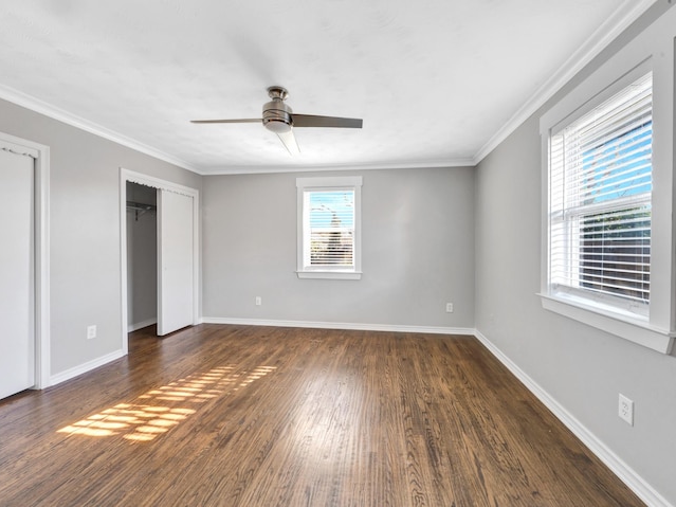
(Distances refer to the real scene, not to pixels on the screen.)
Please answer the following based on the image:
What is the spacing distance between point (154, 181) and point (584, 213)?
435 cm

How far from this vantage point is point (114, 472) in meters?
1.65

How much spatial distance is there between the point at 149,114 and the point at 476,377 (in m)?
3.85

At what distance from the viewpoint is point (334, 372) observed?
2994 mm

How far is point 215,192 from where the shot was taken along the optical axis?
15.8ft

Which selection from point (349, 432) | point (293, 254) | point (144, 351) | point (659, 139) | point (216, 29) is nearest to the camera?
point (659, 139)

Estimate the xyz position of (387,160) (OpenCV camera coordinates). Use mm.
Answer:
(679, -1273, 4216)

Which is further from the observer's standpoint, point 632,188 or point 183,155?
point 183,155

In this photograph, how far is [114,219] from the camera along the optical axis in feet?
10.9

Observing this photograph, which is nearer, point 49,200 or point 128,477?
point 128,477

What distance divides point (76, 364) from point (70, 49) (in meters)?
2.65

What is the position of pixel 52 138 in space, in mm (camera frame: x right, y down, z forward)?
(-2497, -1009, 2692)

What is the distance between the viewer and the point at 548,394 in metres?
2.34

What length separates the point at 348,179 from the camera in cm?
448

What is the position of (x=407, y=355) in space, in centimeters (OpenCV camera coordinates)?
(78, 114, 346)

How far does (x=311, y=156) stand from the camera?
13.2 feet

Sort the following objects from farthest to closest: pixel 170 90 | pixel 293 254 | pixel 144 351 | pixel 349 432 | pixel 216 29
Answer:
pixel 293 254 > pixel 144 351 > pixel 170 90 > pixel 349 432 > pixel 216 29

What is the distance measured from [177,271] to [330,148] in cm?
271

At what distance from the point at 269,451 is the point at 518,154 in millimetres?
3111

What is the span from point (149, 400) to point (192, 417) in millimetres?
507

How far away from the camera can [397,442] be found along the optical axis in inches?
74.7

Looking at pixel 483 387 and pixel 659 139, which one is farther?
pixel 483 387

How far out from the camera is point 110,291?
3285 millimetres
